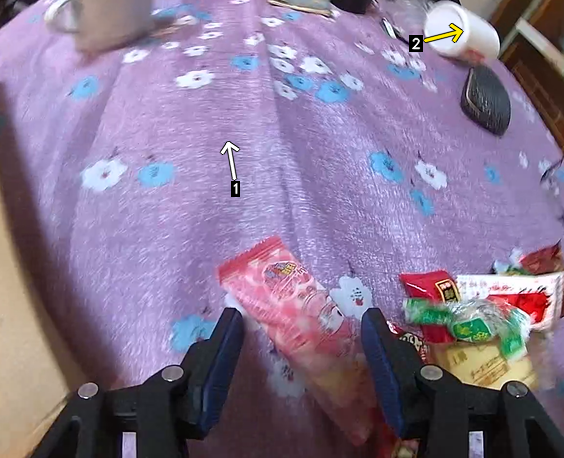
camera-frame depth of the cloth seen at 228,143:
16.9 centimetres
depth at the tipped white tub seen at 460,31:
29.0 centimetres
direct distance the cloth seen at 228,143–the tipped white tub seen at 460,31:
37.3 centimetres
